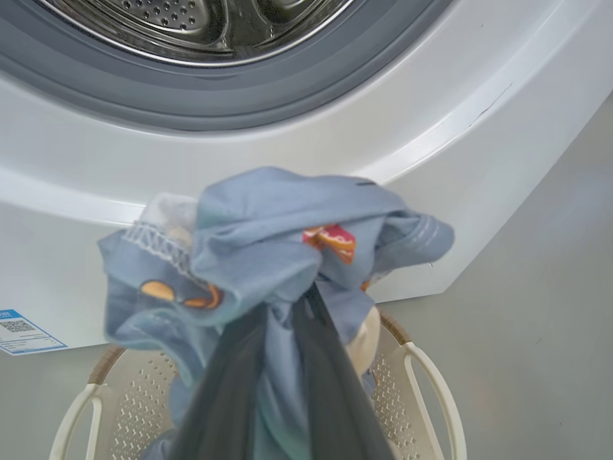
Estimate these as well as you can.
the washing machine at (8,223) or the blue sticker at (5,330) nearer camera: the washing machine
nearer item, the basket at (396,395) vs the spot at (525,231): the basket at (396,395)
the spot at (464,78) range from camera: 21.5 cm
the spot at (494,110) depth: 22.2 cm
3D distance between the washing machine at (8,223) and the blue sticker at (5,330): 18.0 cm
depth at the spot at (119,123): 18.6 cm
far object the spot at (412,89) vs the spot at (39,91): the spot at (412,89)
